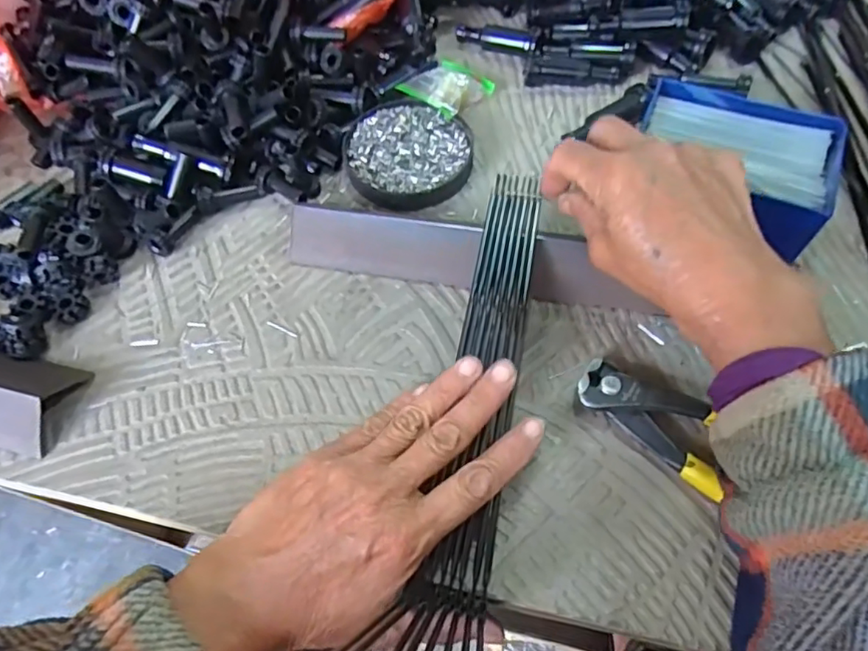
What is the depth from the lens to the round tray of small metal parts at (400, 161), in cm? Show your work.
Edge pixels: (342, 155), (473, 155)
Physical size across the view ≈ 8.7 cm
Size in pixels = 473 - 342 = 131 px
Focal length ≈ 590 px
Depth = focal length · physical size / size in pixels = 590 · 8.7 / 131 = 39.2 cm
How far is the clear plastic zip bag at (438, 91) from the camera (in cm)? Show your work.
Edge pixels: (394, 87), (494, 84)
Physical size across the view ≈ 7.1 cm
Size in pixels = √((494 - 394)² + (87 - 84)²) = 100 px
Depth = focal length · physical size / size in pixels = 590 · 7.1 / 100 = 41.9 cm
